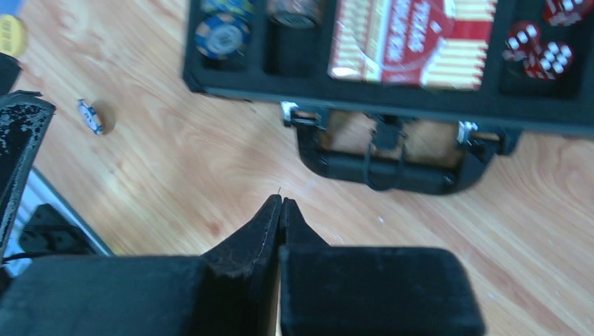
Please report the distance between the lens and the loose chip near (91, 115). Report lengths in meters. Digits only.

0.328

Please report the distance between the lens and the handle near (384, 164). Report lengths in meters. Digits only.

0.232

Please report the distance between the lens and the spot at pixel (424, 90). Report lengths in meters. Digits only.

0.191

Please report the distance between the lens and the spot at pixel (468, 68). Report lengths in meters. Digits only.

0.177

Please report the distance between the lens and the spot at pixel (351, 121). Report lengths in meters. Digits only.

0.258

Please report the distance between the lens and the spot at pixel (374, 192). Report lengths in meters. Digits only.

0.258

